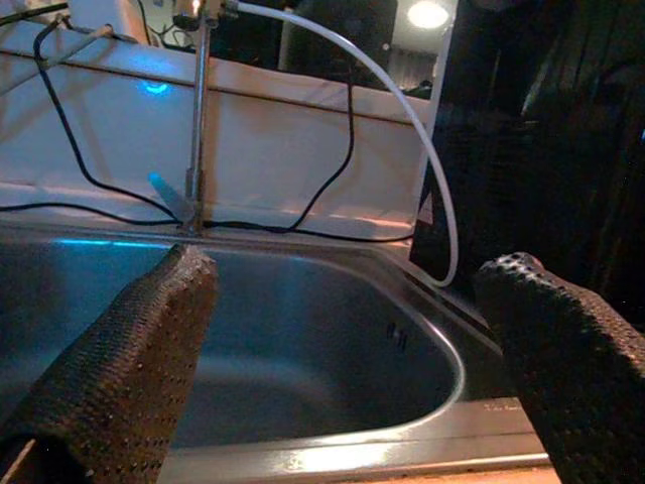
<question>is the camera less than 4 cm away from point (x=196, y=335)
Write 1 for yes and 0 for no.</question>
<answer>0</answer>
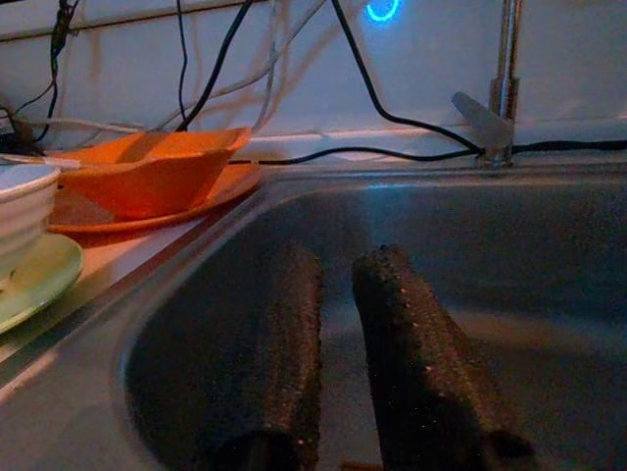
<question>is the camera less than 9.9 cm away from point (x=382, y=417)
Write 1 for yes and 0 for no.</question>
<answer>1</answer>
